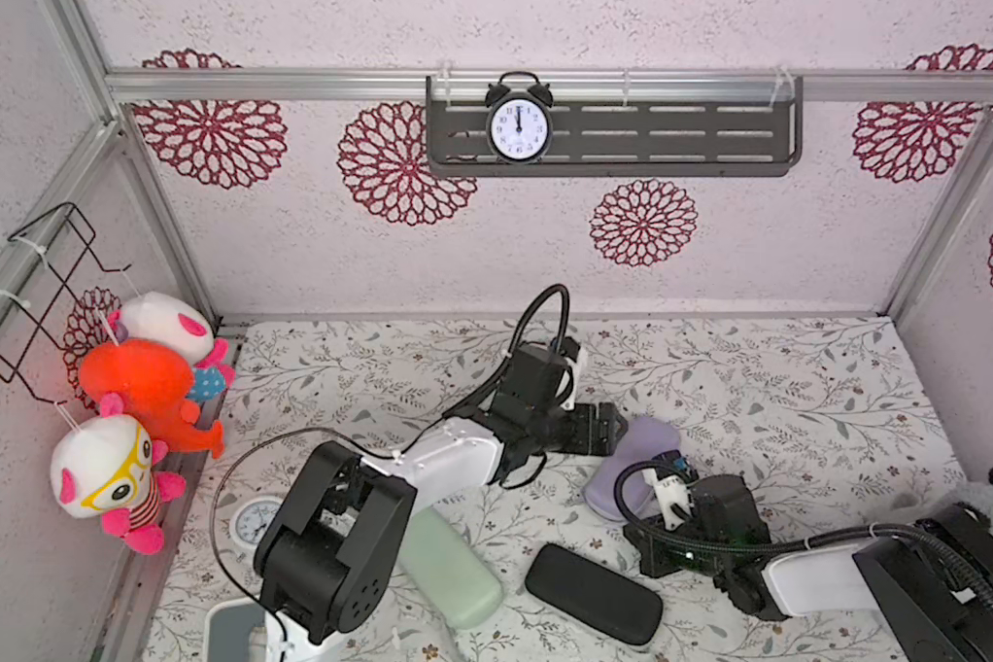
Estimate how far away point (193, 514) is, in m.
1.006
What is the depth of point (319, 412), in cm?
111.3
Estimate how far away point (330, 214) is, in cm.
112.6
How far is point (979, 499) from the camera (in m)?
0.778
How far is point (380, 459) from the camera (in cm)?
60.6
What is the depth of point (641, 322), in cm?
124.3
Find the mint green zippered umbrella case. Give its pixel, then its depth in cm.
(462, 584), 91.0 cm
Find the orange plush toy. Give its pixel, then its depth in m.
(132, 376), 0.916 m
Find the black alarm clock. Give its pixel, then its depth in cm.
(520, 129), 92.0 cm
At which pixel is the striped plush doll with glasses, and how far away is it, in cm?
(103, 466), 81.3 cm
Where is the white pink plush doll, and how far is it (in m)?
(154, 317), 0.961 m
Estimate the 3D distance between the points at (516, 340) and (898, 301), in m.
0.791
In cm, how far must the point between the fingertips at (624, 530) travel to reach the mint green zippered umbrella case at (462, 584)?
22.9
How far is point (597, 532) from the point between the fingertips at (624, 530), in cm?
3.9
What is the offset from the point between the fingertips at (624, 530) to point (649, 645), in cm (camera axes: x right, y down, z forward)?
1.5, 11.8, -10.5
